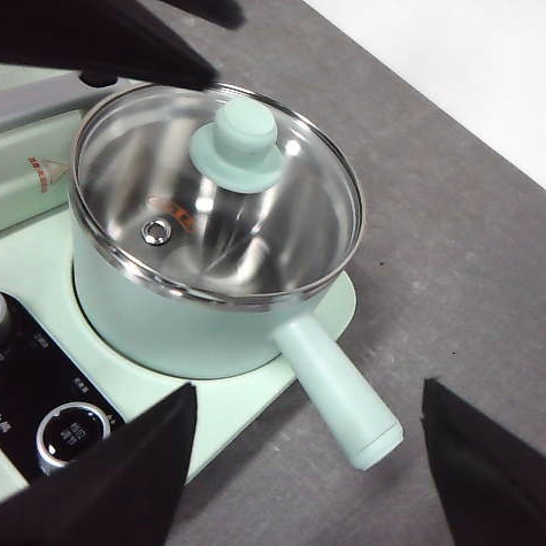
Operator check: the lid near (189, 236) left or right of TCP?
=> left
What's the remaining forward stroke to the lid near (189, 236), in cm?
=> 19.8
